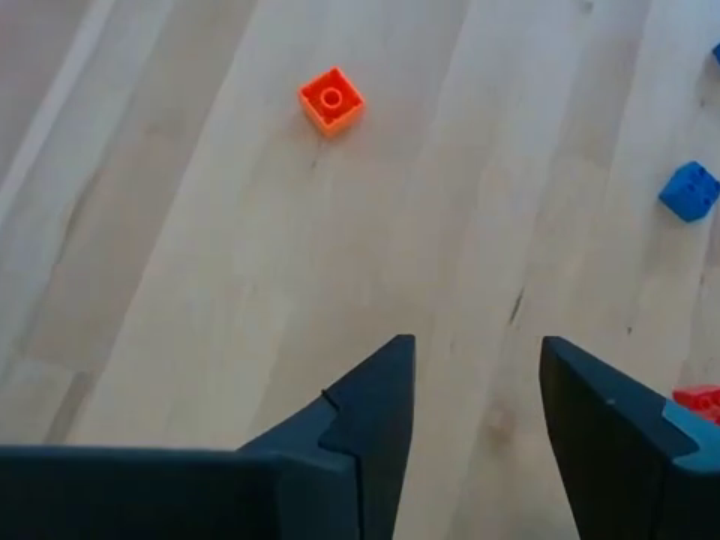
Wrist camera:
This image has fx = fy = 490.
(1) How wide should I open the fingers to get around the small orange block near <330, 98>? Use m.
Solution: About 0.036 metres, judging by the image.
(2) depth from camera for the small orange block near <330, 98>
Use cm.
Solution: I'd say 32.5 centimetres.
